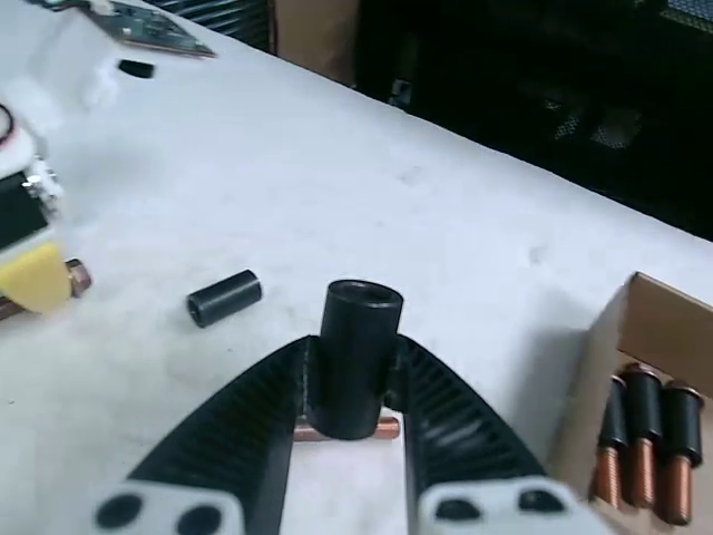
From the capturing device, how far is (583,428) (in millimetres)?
202

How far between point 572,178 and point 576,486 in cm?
47.4

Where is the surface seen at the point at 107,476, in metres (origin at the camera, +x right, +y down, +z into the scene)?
(-0.092, 0.074, 0.180)

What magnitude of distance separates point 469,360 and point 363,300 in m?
0.149

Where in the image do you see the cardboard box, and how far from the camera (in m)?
(670, 324), 0.267 m

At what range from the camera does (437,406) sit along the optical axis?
0.339 ft

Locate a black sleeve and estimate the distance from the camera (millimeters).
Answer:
[363, 317], 122 millimeters

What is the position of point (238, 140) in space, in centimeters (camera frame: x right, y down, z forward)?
(-9.0, -9.0, 35.5)

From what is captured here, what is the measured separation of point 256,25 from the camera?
1.046 metres

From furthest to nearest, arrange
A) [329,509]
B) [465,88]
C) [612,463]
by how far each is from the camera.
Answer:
[465,88], [612,463], [329,509]

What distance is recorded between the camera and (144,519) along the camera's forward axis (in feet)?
0.230

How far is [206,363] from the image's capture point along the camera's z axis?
0.727ft

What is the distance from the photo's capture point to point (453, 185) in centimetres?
37.3

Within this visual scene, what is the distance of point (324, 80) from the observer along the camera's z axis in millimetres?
456

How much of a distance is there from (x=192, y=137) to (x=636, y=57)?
1.347ft

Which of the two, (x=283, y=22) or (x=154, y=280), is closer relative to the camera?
(x=154, y=280)

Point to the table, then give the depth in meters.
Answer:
(468, 224), 0.342 meters

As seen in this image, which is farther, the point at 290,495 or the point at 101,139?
the point at 101,139

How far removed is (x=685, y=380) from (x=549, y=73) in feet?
1.159

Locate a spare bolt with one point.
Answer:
[387, 428]

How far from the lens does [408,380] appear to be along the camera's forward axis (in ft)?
0.380
